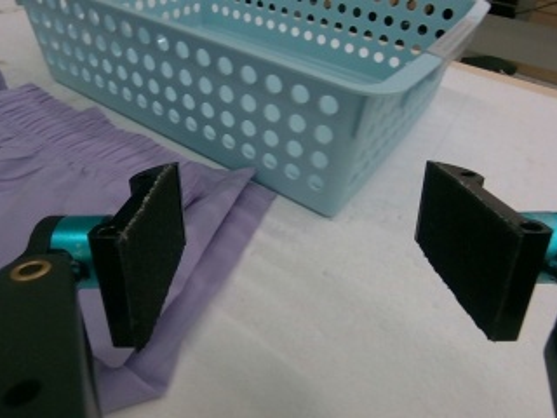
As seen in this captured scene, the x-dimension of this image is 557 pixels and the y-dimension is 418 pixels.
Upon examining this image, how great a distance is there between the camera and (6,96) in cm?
22.2

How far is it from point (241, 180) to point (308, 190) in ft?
0.13

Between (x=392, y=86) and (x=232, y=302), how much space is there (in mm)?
116

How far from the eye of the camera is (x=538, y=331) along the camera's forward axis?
0.17 metres

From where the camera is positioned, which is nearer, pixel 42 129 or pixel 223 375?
pixel 223 375

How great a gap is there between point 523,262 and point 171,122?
0.713ft

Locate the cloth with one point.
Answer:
(9, 183)

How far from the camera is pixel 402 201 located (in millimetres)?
233

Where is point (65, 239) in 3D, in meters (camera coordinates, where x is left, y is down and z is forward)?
(0.047, 0.007, 0.081)

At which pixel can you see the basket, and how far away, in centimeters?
(286, 96), 17.8 centimeters

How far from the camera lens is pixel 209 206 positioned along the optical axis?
0.19 meters

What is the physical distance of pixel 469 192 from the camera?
90 mm

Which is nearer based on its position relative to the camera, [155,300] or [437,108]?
[155,300]

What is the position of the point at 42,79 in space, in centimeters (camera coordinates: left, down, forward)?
(19.7, -10.9, 31.0)

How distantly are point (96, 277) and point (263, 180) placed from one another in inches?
6.12

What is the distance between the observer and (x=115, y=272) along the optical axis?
0.07 meters

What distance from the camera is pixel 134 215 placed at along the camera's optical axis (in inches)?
3.16

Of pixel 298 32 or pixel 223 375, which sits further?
pixel 298 32

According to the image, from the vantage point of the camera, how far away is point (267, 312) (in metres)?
0.17
